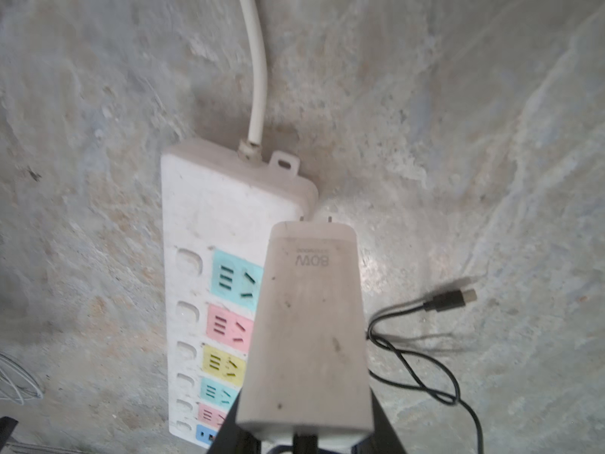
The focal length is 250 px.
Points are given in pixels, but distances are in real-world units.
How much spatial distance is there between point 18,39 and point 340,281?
0.22 meters

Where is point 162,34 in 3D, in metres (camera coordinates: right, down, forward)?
(-0.071, -0.092, 0.138)

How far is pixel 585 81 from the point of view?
0.348 ft

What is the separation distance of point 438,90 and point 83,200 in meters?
0.25

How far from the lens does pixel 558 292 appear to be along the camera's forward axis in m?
0.14

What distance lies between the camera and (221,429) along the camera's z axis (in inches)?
2.63

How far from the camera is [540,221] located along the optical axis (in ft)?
0.43

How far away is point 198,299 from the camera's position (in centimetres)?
17.0

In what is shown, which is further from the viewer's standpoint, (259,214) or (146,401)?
(146,401)

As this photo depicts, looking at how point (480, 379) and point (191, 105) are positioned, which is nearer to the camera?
point (191, 105)

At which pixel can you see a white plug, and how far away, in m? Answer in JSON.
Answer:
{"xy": [307, 334], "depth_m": 0.072}

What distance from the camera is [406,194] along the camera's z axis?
14.1 centimetres

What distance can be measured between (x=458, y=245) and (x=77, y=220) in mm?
280

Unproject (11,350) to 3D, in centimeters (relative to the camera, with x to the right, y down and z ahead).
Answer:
(-39.7, 15.7, 35.0)

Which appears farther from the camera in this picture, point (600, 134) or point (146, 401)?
point (146, 401)

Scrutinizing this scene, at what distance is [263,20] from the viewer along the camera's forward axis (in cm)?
12.5

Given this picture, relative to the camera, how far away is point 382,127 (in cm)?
13.1

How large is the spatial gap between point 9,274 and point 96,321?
0.10m
